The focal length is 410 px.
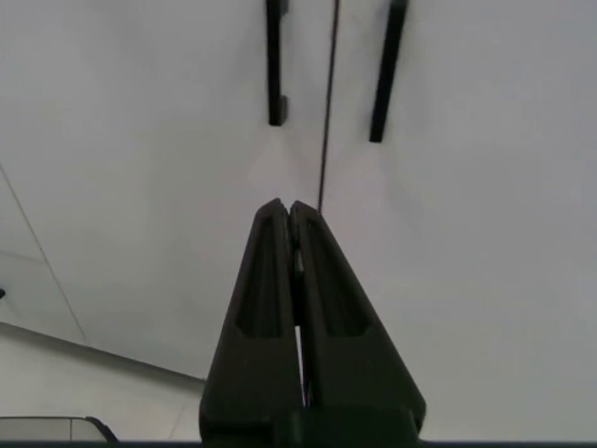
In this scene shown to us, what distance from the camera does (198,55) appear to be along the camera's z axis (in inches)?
12.66

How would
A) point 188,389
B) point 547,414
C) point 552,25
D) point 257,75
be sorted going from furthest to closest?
point 188,389, point 547,414, point 257,75, point 552,25

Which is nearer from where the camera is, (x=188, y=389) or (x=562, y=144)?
(x=562, y=144)

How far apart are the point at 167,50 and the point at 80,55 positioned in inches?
3.54

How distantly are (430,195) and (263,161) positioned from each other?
0.472 ft

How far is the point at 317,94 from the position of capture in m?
0.317

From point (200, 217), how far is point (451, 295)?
26.2 centimetres

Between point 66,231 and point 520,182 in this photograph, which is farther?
point 66,231

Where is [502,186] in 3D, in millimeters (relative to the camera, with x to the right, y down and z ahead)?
(155, -28, 327)

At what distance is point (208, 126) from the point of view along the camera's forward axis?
359 mm

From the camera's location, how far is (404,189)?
34.8 cm

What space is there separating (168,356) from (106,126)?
1.286 feet

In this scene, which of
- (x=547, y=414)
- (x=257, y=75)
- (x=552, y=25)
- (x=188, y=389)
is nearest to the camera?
(x=552, y=25)

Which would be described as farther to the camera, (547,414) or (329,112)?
(547,414)

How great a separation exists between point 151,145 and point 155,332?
327mm

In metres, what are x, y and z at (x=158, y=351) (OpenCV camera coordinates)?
(-0.221, 0.202, 0.629)

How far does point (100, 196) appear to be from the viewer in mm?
450

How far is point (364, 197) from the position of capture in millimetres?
363

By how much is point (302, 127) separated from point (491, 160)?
145 mm

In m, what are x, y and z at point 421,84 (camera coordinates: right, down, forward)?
(0.086, -0.098, 0.295)

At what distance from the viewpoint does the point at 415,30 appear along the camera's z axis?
10.85 inches

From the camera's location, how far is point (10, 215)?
0.516 m

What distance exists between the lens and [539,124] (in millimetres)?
294
